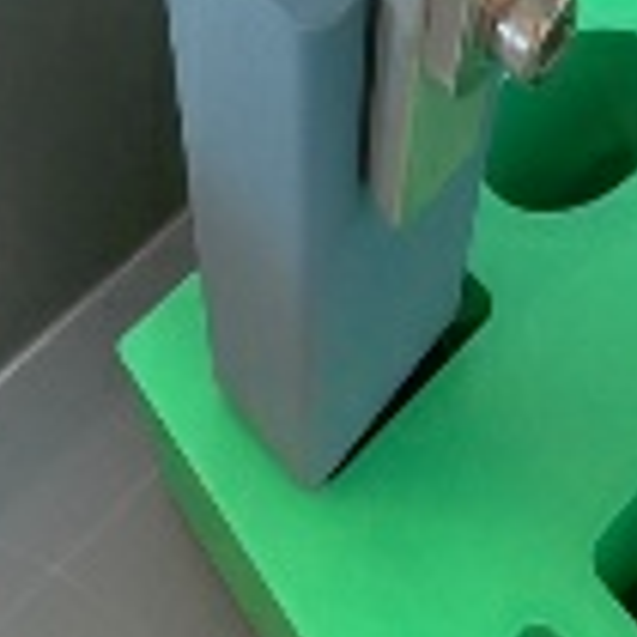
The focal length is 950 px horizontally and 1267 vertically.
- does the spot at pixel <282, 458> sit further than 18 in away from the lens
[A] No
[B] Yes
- [A]
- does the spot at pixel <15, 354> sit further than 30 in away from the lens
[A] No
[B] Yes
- [A]
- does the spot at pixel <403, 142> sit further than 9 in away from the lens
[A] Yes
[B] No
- [B]
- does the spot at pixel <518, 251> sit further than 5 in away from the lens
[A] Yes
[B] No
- [A]
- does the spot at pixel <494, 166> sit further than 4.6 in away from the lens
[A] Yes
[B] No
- [A]
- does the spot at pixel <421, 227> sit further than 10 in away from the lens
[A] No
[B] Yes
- [A]
